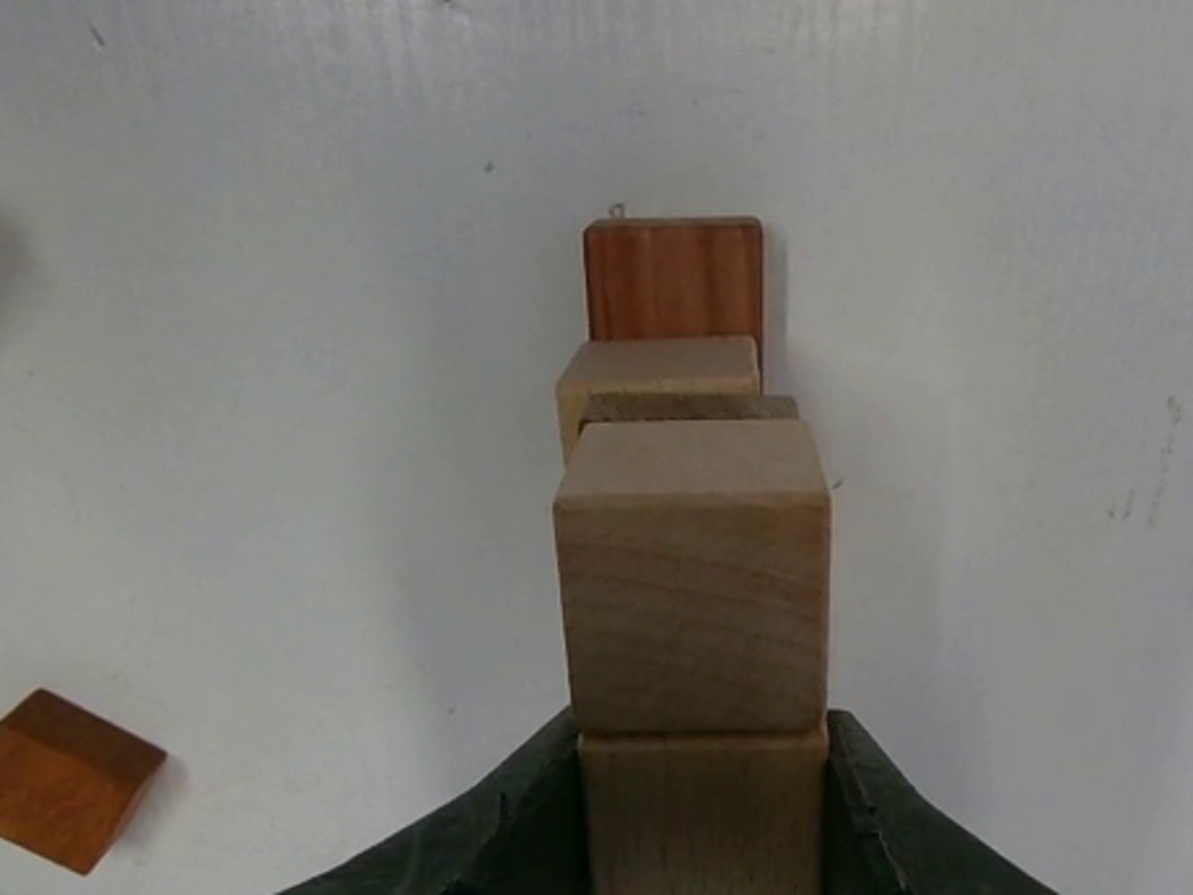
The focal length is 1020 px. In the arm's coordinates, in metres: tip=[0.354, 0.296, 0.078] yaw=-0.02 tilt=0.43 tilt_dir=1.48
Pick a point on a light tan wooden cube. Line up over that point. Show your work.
Light tan wooden cube: pixel (701, 828)
Where the gripper would land: (710, 728)
Offset right in the picture ≈ -0.001 m
Offset up in the picture ≈ 0.002 m
Picture right, in the arm's axes = (cos(yaw), sin(yaw)) = (cos(-0.02), sin(-0.02)) = (1.000, -0.020)
Picture up, in the arm's axes = (-sin(yaw), cos(yaw)) = (0.020, 1.000)
Move = offset right × picture right + offset up × picture up = -0.001 × (1.000, -0.020) + 0.002 × (0.020, 1.000) = (-0.001, 0.002) m
Goal = tip + move = (0.354, 0.296) + (-0.001, 0.002) = (0.353, 0.298) m
Length of the move = √((-0.001)² + 0.002²) = 0.002 m
Lined up before the move (within 0.02 m)? 0.002 < 0.02, so yes
